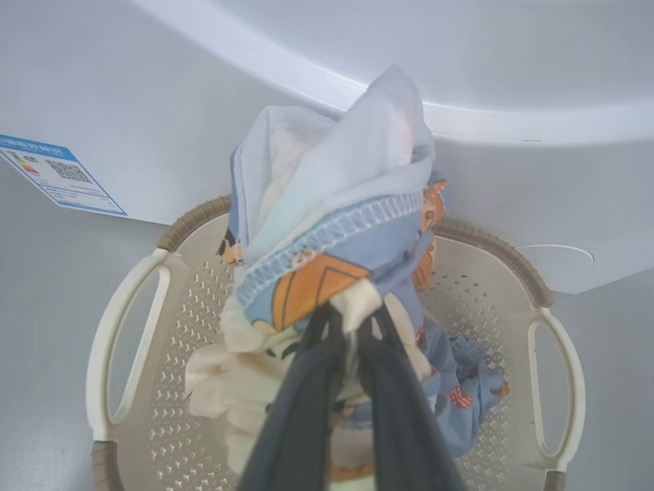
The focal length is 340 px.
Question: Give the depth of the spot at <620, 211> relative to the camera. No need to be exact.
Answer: About 21 cm.

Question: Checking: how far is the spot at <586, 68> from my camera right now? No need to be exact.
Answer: About 14 cm.

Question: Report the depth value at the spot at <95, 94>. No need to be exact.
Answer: About 19 cm.

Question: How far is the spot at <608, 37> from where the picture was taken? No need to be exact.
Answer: About 13 cm.

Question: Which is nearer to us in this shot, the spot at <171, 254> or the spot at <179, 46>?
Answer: The spot at <179, 46>.

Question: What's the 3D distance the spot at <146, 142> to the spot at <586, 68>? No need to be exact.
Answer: About 25 cm.

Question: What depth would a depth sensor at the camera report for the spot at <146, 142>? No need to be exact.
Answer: About 23 cm.

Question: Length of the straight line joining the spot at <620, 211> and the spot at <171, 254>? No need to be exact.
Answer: About 30 cm.

